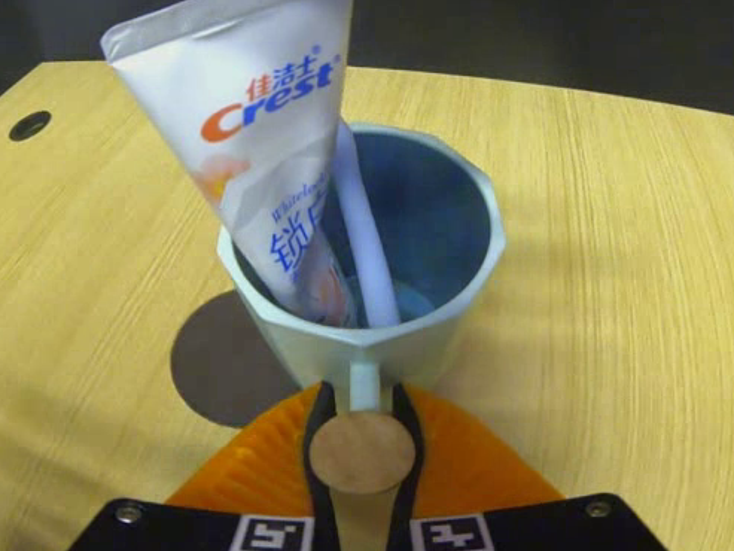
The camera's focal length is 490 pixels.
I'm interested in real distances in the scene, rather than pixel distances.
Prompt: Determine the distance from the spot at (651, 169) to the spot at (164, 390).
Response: 0.343 m

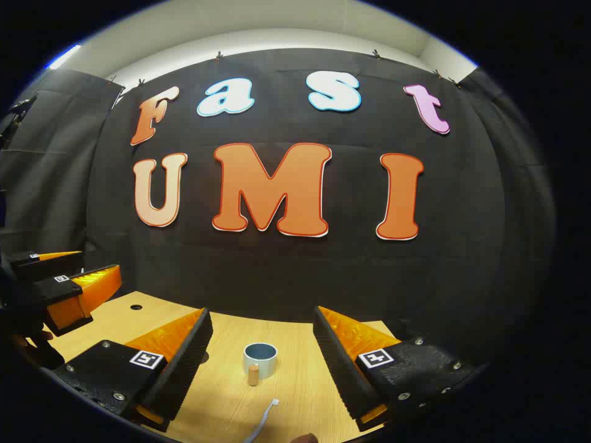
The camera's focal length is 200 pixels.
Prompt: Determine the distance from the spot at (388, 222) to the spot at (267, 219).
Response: 0.414 m

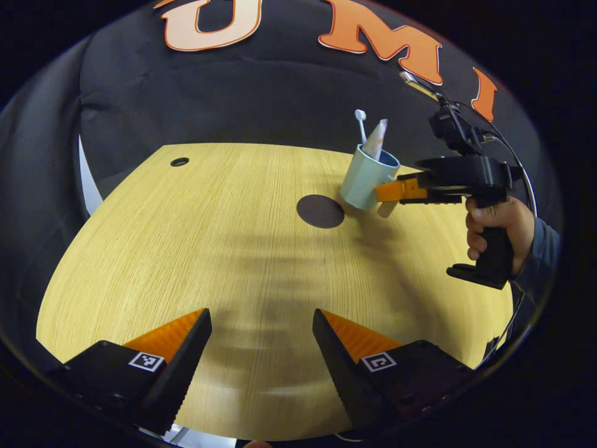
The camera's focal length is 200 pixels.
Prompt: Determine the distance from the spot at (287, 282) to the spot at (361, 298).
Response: 0.114 m

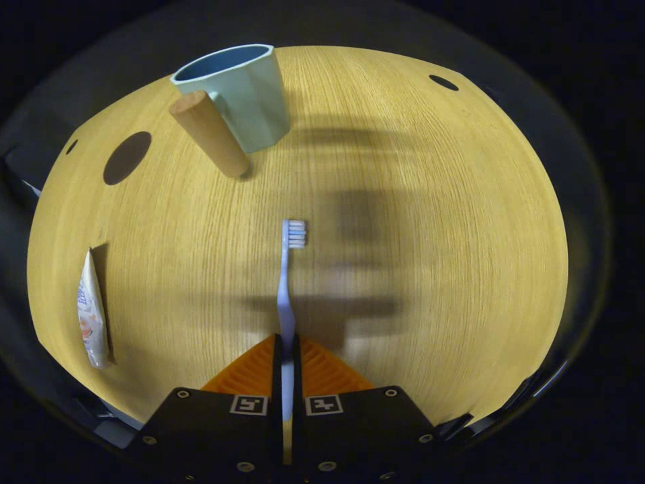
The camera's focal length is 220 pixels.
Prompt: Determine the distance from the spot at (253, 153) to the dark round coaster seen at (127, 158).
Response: 0.169 m

